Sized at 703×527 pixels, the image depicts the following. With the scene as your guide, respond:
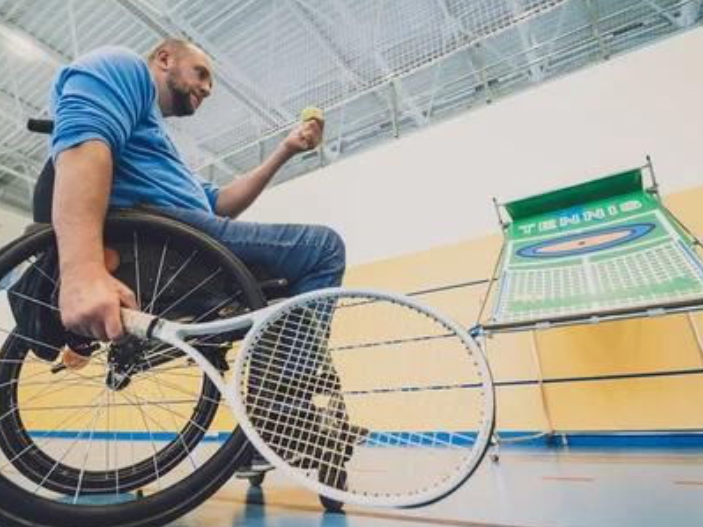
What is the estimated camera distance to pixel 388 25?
5009mm

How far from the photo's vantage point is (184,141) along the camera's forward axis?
6319mm

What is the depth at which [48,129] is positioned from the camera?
95 centimetres

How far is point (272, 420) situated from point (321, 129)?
947 mm

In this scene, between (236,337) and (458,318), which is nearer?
(236,337)

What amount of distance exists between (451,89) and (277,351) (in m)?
6.49

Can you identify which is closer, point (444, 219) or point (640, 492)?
point (640, 492)

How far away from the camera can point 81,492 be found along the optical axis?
105 cm

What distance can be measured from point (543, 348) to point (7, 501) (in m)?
2.41

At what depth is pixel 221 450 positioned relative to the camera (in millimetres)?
828

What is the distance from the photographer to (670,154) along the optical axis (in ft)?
8.07

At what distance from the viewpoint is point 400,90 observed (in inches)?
240

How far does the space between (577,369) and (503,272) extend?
2.31ft

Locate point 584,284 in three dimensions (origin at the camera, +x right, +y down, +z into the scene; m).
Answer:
(1.01, 0.08, 1.91)

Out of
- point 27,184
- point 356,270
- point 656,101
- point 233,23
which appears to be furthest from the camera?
point 27,184

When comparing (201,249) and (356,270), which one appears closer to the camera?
(201,249)

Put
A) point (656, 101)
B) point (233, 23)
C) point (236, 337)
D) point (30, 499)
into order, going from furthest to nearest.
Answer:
point (233, 23)
point (656, 101)
point (236, 337)
point (30, 499)

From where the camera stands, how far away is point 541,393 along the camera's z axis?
237 centimetres

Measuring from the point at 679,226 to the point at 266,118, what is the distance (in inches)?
205

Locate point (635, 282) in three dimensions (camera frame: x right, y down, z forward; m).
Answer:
(1.14, 0.07, 1.77)

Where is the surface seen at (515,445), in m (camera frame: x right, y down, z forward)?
(0.87, 0.96, 2.38)

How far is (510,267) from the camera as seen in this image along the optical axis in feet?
7.26

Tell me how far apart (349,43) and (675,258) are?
15.2 feet
